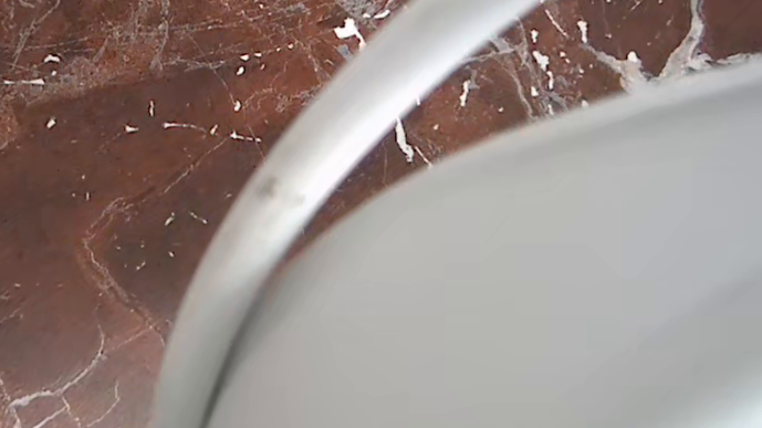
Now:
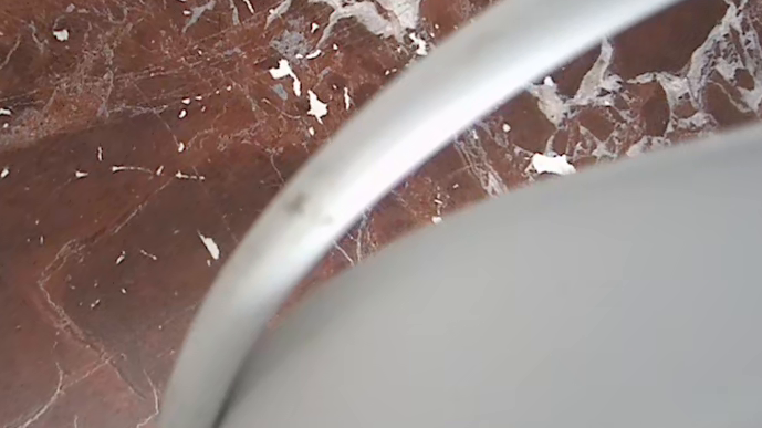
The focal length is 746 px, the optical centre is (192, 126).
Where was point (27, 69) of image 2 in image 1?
[78, 14]
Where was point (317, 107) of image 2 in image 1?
hidden
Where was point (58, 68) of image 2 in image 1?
[110, 15]
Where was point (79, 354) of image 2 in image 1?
[122, 317]
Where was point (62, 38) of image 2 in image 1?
out of view
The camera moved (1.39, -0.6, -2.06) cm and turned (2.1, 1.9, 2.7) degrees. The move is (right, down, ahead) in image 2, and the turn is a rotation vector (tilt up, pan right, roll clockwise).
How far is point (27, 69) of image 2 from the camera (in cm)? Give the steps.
In image 1: (78, 14)
Lens distortion: small
Corrected for the turn = (78, 14) rotated by (-2.1, -1.9, -2.7) degrees = (49, 47)
Disparity in x = 49 - 27 = 22 px
Pixels from centre = 49 - 192 = -143 px
Depth = (focal length * move right - pixels from centre * move ahead) / disparity = (746 * 1.39 - (-143) * (-2.06)) / 22 = (1036.94 - 294.58) / 22 = 742.36 / 22 = 33.7 cm
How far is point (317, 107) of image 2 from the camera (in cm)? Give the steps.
In image 1: hidden, so can't triangulate
Estimated depth ≈ 36.6 cm
